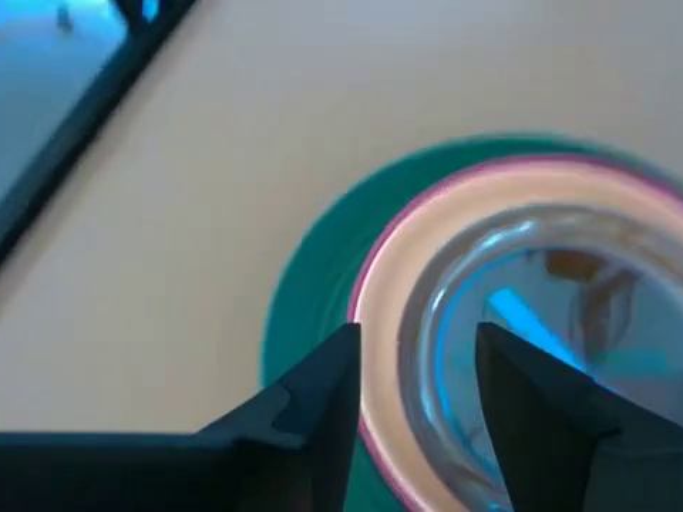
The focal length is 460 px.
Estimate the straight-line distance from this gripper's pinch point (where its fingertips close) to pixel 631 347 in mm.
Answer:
156

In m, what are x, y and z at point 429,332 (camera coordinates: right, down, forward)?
(0.041, 0.036, 0.213)

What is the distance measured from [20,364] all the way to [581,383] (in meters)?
0.329

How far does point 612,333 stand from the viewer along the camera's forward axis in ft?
0.696

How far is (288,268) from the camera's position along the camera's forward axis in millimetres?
253

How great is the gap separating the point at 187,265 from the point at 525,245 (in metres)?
0.210

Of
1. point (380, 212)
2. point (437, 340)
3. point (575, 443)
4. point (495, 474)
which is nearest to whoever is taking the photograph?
point (575, 443)

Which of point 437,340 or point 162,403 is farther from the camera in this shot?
point 162,403

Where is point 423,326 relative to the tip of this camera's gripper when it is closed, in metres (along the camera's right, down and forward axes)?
(0.021, 0.013, 0.106)

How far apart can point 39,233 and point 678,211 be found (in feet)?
1.320

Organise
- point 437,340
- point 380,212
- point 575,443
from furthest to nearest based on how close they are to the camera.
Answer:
point 380,212
point 437,340
point 575,443

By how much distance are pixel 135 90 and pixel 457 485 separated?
1.288 ft

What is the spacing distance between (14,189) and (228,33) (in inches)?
8.51

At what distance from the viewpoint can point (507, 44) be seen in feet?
1.154

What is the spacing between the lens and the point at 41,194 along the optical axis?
358mm

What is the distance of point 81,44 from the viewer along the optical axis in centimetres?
44.9

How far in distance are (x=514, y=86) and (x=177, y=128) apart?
26.1cm

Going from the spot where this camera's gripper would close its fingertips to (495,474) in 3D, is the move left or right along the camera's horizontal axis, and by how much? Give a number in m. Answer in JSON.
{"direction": "right", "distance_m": 0.045}

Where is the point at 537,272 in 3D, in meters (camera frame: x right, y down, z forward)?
(0.101, 0.008, 0.231)

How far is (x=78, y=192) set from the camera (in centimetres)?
35.8

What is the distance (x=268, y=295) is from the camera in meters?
0.286

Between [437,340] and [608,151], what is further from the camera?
[608,151]

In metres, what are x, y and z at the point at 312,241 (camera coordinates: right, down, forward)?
(-0.015, -0.008, 0.257)

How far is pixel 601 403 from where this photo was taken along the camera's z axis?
65mm

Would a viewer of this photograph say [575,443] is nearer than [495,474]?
Yes

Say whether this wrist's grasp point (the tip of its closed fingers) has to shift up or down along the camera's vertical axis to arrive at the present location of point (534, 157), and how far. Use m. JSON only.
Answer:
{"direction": "up", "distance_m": 0.072}

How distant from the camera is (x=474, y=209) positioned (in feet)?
0.754
